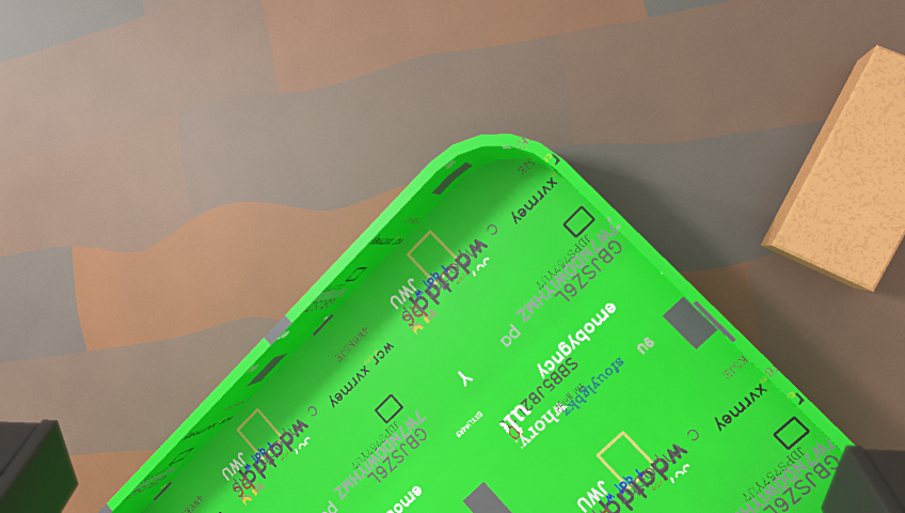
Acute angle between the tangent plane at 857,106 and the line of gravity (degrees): 90
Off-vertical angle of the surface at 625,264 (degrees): 90
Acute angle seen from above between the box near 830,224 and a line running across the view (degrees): 64
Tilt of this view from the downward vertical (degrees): 13
